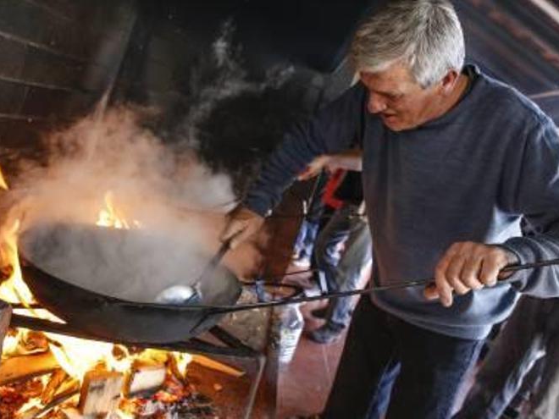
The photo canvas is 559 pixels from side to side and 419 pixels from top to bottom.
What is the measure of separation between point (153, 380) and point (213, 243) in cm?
86

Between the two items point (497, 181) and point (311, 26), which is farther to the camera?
point (311, 26)

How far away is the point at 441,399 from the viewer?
211 centimetres

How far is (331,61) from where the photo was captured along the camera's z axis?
4052 millimetres

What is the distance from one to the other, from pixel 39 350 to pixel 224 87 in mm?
2293

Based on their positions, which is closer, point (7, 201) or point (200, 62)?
point (7, 201)

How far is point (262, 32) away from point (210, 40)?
0.39 meters

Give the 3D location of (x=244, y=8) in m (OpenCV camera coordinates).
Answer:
(-0.25, -1.44, 3.80)

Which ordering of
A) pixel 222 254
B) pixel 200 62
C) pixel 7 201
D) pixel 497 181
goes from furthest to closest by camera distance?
pixel 200 62, pixel 7 201, pixel 222 254, pixel 497 181

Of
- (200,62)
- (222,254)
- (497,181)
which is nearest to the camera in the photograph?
(497,181)

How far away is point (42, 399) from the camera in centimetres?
244

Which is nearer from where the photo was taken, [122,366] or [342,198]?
[122,366]

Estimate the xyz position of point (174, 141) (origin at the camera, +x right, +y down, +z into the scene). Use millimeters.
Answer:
(-813, -528, 4158)

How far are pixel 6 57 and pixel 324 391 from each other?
10.1 ft

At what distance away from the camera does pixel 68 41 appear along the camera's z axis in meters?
3.23

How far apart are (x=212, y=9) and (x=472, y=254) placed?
3.04 meters

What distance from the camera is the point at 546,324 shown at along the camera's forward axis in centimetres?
343

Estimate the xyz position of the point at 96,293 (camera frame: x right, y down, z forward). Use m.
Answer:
(-0.57, 0.26, 1.67)

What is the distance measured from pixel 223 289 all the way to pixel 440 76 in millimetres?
1255

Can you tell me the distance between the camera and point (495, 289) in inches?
79.5

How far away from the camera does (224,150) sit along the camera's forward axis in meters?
4.25

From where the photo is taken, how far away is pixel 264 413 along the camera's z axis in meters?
2.81

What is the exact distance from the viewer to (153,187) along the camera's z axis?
4.24 meters
